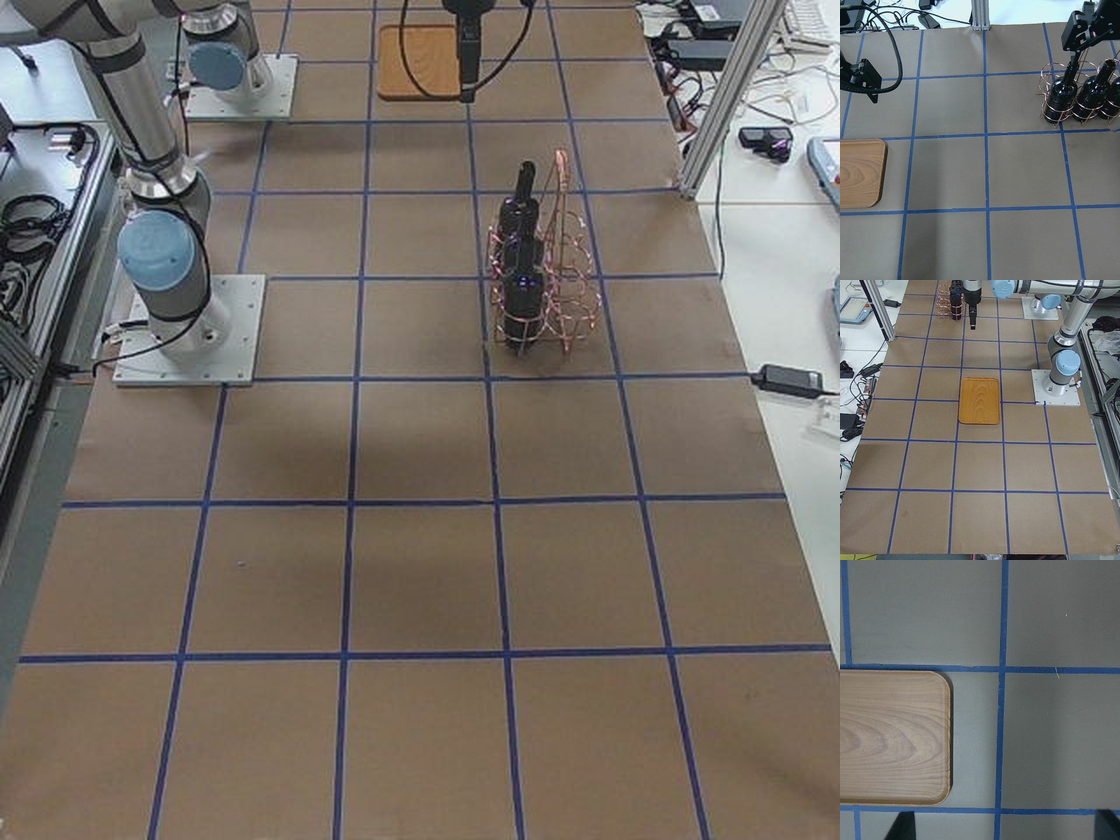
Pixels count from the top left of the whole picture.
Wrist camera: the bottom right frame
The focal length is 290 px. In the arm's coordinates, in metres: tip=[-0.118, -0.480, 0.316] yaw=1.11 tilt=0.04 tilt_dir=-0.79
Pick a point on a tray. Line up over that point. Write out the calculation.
Tray: pixel (858, 736)
Where the gripper would land: (990, 719)
Offset right in the picture ≈ -0.216 m
Offset up in the picture ≈ -0.026 m
Picture right, in the arm's axes = (cos(yaw), sin(yaw)) = (cos(1.11), sin(1.11)) = (0.445, 0.896)
Picture up, in the arm's axes = (-sin(yaw), cos(yaw)) = (-0.896, 0.445)
Move = offset right × picture right + offset up × picture up = -0.216 × (0.445, 0.896) + (-0.026) × (-0.896, 0.445) = (-0.073, -0.205) m
Target = tip + move = (-0.118, -0.480) + (-0.073, -0.205) = (-0.191, -0.685) m
Distance to move = √((-0.073)² + (-0.205)²) = 0.218 m
Lined up to begin with (within 0.02 m)? 0.218 ≥ 0.02, so no
